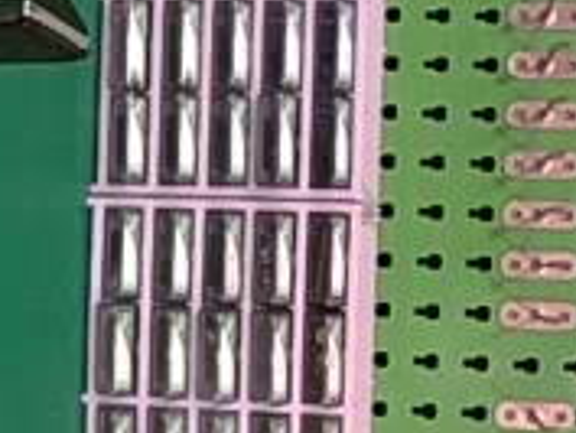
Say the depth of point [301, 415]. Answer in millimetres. About 553 mm.
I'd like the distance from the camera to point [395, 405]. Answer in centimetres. About 68.9 cm.
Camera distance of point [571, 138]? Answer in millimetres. About 670 mm.
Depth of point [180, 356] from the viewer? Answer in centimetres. About 57.7 cm.
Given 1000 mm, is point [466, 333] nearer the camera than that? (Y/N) Y.
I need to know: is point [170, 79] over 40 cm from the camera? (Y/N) Y.
